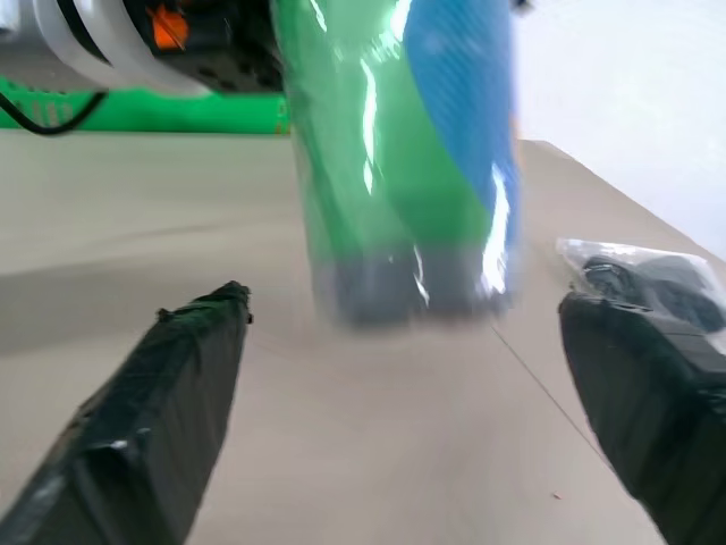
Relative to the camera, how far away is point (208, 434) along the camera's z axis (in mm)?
74

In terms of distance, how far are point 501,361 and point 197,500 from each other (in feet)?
0.846

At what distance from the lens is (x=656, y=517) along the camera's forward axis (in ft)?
0.228

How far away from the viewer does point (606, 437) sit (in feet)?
0.267

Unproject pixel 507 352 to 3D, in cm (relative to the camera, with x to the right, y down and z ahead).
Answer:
(10.3, 5.5, 30.6)

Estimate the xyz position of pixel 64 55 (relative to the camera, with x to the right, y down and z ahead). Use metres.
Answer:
(-0.099, -0.073, 0.149)

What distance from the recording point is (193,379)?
2.65 inches

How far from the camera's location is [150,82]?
150 millimetres

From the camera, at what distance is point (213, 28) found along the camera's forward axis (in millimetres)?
120

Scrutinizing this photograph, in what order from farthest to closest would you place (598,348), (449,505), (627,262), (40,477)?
1. (627,262)
2. (449,505)
3. (598,348)
4. (40,477)

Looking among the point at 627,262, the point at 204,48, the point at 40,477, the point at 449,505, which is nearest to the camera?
the point at 40,477

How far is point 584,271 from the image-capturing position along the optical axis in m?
0.435

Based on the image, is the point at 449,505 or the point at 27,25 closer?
the point at 27,25

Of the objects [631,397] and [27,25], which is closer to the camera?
[631,397]

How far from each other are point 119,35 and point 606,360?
155 mm

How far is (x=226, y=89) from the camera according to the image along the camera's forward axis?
149mm

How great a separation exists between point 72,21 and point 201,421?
0.136 meters

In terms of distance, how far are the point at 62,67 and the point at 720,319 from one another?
49.9 cm

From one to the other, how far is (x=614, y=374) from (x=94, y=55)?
17.2cm

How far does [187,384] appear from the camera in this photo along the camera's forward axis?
6.6cm

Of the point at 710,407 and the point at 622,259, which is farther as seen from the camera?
the point at 622,259

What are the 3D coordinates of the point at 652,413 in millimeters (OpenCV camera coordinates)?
(46, 22, 68)

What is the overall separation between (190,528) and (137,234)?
0.295 meters
